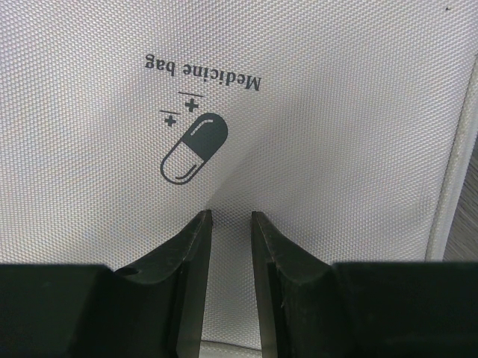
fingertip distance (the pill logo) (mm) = 43
